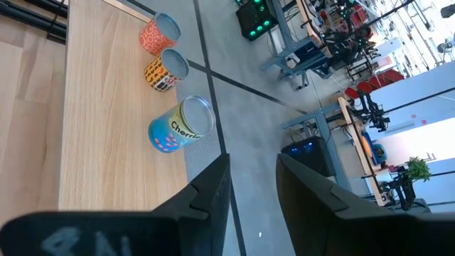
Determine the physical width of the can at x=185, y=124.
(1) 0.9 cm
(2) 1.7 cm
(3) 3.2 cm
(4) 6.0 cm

4

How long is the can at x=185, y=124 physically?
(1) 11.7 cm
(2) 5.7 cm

1

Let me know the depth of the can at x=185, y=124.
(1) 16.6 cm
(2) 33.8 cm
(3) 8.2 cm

2

